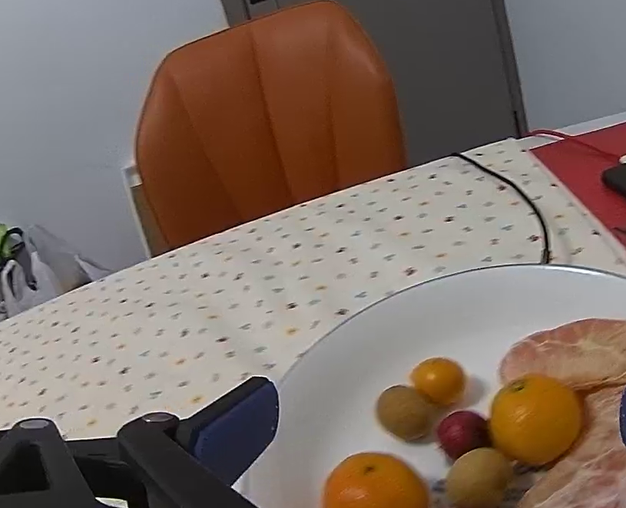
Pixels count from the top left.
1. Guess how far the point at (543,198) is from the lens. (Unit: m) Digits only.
0.41
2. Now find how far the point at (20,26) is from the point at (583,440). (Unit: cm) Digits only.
206
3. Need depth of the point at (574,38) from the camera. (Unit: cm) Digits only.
130
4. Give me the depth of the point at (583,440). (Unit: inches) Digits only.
8
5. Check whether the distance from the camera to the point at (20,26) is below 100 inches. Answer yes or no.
yes
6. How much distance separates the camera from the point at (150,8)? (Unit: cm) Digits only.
171
